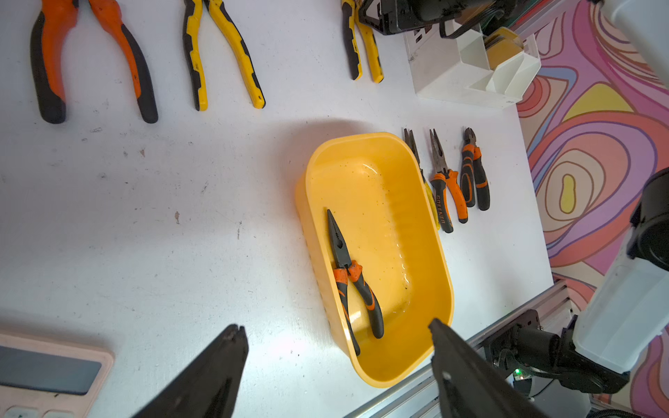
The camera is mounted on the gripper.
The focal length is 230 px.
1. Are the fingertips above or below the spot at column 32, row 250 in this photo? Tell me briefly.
In the photo, the fingertips are below the spot at column 32, row 250.
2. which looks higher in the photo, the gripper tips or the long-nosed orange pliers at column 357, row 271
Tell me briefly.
The long-nosed orange pliers at column 357, row 271 is higher in the photo.
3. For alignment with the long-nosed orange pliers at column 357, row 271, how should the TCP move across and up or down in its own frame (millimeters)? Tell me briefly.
Shift 27 millimeters right and 106 millimeters down.
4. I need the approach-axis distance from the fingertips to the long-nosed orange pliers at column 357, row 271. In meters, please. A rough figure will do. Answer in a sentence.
In the pointing direction, the distance still to close between the jaws and the long-nosed orange pliers at column 357, row 271 is 0.16 meters.
